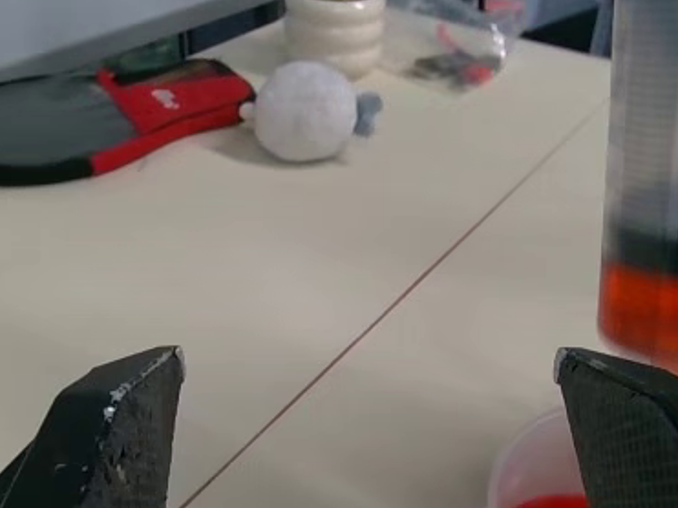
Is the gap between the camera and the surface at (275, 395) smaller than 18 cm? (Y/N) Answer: N
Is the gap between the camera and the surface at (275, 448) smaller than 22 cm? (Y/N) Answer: N
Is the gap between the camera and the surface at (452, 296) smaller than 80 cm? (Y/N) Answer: Y
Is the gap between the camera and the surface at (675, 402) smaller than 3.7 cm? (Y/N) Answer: N
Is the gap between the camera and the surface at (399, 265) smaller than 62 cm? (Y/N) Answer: Y
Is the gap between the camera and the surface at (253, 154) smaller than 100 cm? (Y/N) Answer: Y
